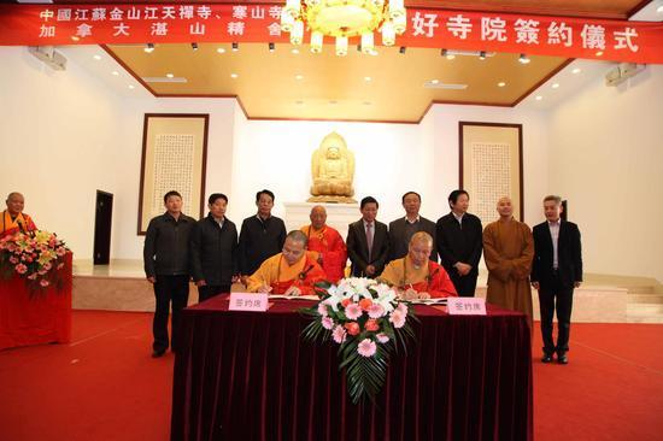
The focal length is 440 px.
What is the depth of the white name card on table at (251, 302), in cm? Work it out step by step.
Edge pixels: (228, 302), (270, 304)
Actual span ≈ 16.6 cm
Span in the image = √((270 - 228)² + (304 - 302)²) = 42 px
Distance from the camera = focal length · actual span / span in the image = 440 · 16.6 / 42 = 173.9 cm
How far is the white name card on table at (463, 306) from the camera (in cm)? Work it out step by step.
Edge pixels: (446, 305), (486, 306)
Actual span ≈ 16.0 cm
Span in the image = √((486 - 446)² + (306 - 305)²) = 40 px
Distance from the camera = focal length · actual span / span in the image = 440 · 16.0 / 40 = 176.0 cm
